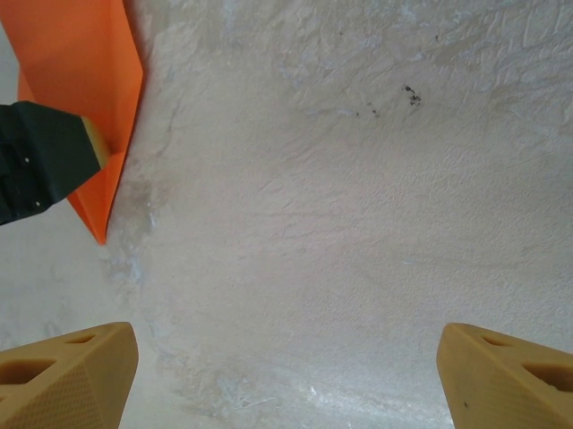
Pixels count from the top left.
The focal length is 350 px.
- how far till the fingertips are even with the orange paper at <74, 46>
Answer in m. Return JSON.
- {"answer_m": 0.227}
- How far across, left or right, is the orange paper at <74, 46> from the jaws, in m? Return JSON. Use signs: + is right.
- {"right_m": -0.165}
